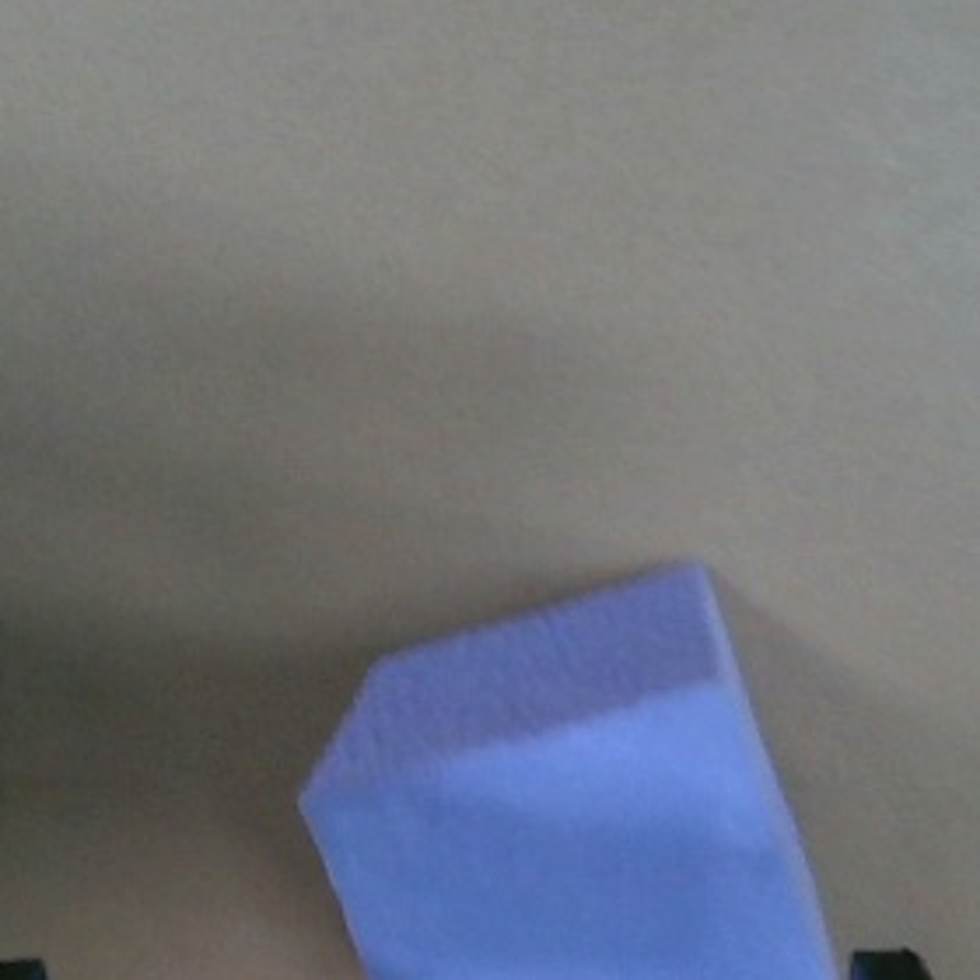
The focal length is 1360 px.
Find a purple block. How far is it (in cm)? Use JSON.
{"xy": [547, 813], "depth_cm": 16.6}
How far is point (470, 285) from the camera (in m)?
0.223
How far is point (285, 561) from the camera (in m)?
0.233
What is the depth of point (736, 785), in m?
0.165
